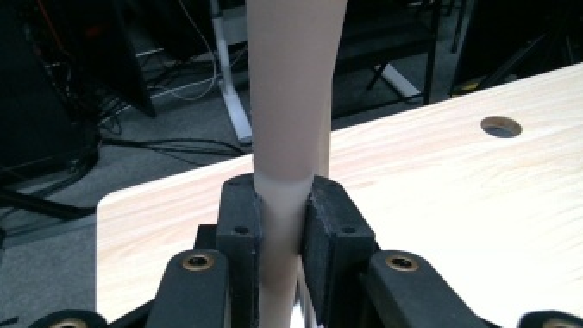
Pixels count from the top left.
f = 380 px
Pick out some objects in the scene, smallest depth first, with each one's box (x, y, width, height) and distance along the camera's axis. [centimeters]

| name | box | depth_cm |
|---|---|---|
| black cable | [102, 138, 145, 28] | 165.3 |
| black cable | [97, 97, 32, 39] | 185.1 |
| black cable | [147, 60, 65, 30] | 208.9 |

